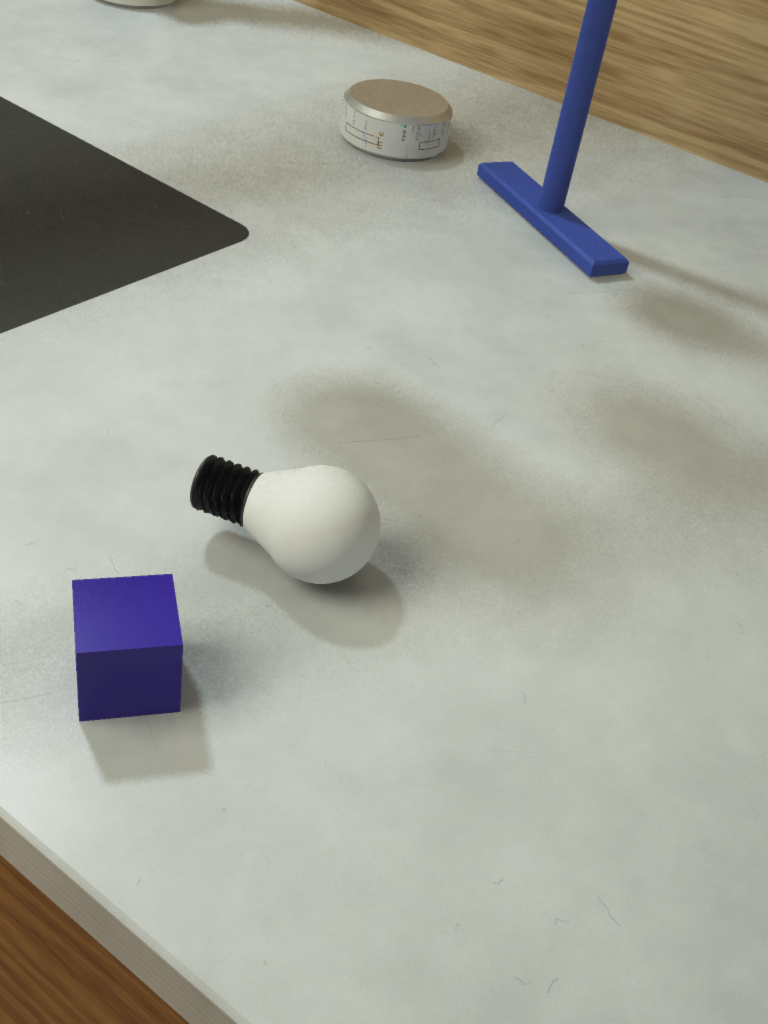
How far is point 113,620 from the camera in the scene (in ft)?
1.33

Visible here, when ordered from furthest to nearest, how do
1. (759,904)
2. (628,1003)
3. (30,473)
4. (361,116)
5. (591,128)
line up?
(591,128), (361,116), (30,473), (759,904), (628,1003)

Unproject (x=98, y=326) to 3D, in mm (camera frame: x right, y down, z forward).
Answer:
(-158, -103, 623)

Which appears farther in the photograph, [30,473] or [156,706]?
[30,473]

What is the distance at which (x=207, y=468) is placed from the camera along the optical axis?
0.48 m

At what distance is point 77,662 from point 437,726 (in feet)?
0.46

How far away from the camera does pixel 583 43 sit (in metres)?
0.72

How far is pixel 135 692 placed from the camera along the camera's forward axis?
0.41 meters

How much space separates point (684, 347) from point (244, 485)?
1.125 ft

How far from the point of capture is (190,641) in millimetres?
454

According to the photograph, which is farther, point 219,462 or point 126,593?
point 219,462

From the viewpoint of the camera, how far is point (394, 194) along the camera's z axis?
81.3cm

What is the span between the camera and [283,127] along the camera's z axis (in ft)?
2.89

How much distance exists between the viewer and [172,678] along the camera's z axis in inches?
16.24

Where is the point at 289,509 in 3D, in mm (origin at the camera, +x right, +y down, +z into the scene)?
(-39, -1, 460)

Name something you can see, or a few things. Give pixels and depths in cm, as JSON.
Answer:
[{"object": "block", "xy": [127, 646], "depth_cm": 39.8}]

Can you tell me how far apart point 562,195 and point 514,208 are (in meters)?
0.04

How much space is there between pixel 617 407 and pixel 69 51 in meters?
0.60
